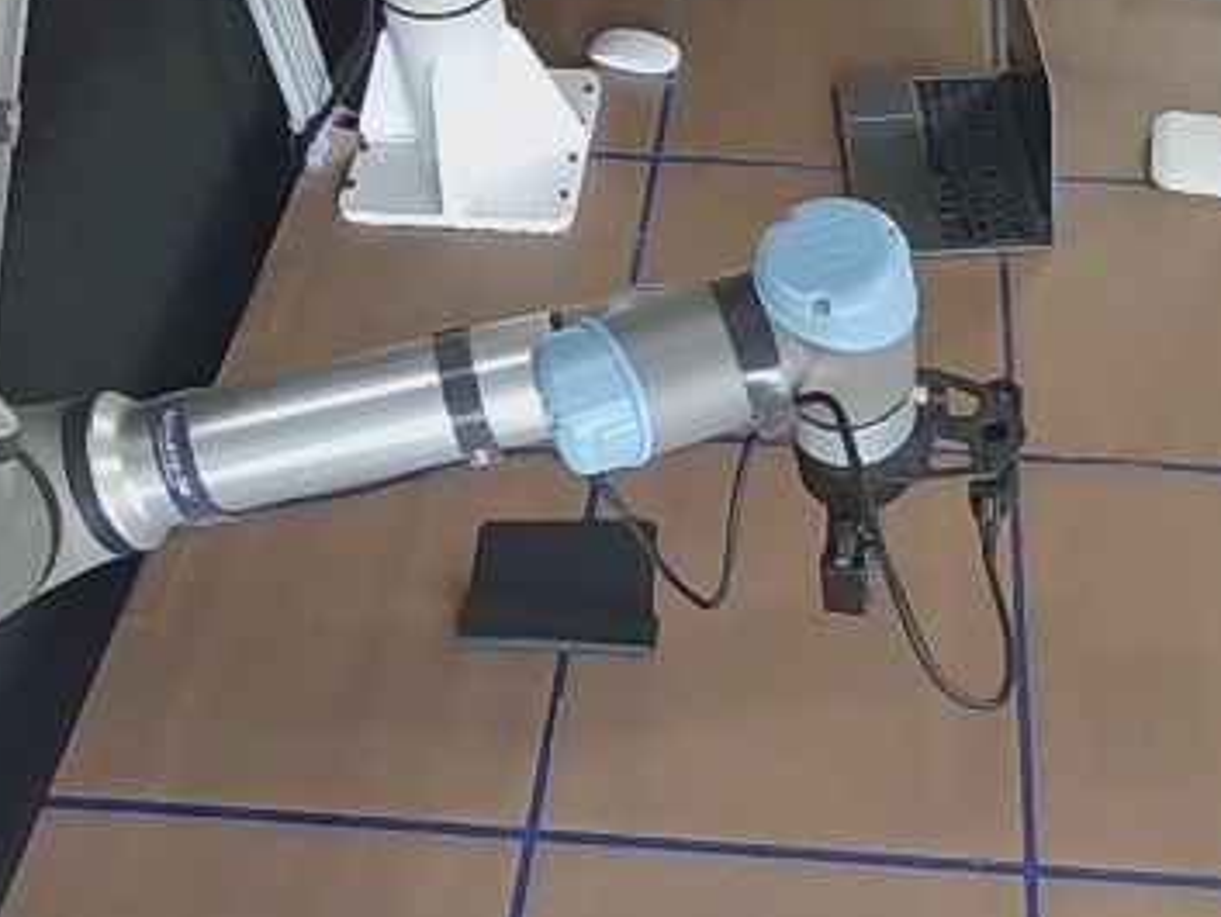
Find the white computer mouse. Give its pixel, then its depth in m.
(634, 50), 1.565 m
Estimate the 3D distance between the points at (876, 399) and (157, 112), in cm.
99.5
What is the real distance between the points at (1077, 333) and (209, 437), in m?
0.888
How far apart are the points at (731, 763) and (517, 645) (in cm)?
21.8
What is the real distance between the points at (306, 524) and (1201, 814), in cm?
82.9
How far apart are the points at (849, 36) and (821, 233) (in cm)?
110.5
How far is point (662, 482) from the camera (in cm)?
122.4
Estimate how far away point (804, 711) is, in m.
1.085
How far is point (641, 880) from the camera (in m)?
1.003
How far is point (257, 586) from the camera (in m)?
1.152
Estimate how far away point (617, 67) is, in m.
1.564
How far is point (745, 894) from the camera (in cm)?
99.6
